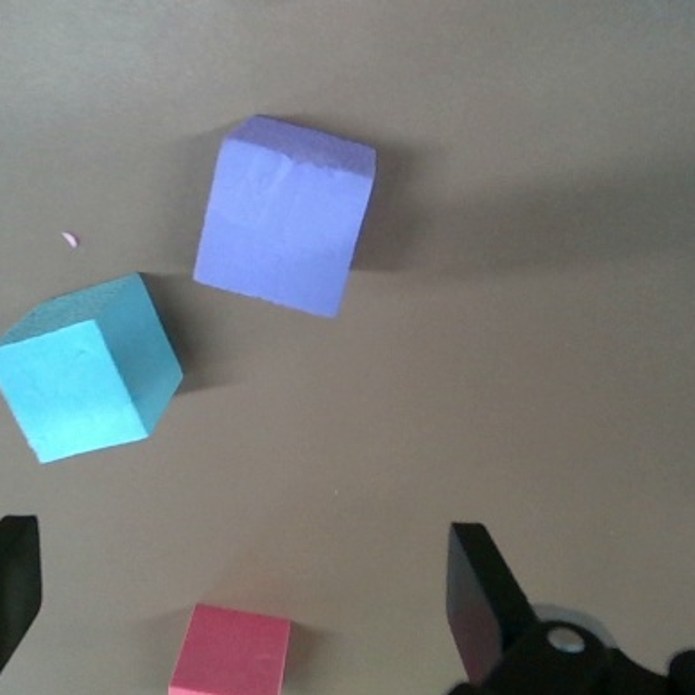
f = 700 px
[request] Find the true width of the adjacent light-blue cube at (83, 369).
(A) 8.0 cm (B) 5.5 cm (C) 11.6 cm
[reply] (A) 8.0 cm
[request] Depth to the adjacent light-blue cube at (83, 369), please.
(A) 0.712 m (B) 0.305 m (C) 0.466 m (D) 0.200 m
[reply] (B) 0.305 m
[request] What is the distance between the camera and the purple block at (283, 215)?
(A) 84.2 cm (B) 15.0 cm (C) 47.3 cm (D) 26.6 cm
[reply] (D) 26.6 cm
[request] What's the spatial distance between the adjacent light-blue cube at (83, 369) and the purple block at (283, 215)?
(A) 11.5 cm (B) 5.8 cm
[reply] (A) 11.5 cm
